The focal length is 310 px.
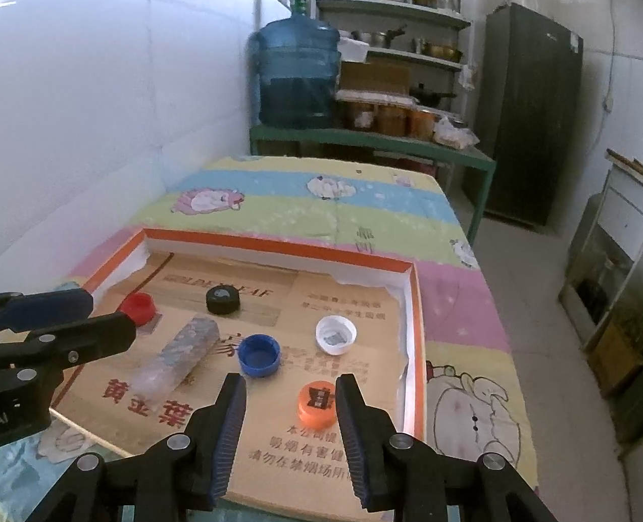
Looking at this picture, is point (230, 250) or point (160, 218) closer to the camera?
point (230, 250)

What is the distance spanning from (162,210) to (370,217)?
0.313 metres

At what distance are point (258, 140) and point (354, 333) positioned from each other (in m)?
0.902

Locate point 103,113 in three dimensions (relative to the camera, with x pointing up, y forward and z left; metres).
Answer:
(0.223, 0.325, 0.296)

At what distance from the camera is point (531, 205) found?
69.67 inches

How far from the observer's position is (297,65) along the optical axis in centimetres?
86.3

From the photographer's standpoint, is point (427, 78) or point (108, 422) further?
point (427, 78)

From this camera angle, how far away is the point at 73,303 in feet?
0.423

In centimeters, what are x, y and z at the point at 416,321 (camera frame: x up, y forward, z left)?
(-4.5, 23.2, -7.5)

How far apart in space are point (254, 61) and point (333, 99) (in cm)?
29.3

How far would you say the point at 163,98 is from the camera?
46.2cm

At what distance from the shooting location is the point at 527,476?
0.471 ft

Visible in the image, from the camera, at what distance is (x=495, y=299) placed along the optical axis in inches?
45.14

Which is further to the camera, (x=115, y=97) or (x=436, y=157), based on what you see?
(x=436, y=157)

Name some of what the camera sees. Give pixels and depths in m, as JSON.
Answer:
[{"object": "orange cap", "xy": [318, 401], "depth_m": 0.181}, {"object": "white cap", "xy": [336, 334], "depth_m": 0.233}]

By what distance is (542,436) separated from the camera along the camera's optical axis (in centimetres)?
63.1

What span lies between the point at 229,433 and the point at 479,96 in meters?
2.242

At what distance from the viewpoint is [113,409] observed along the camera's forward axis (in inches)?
6.52
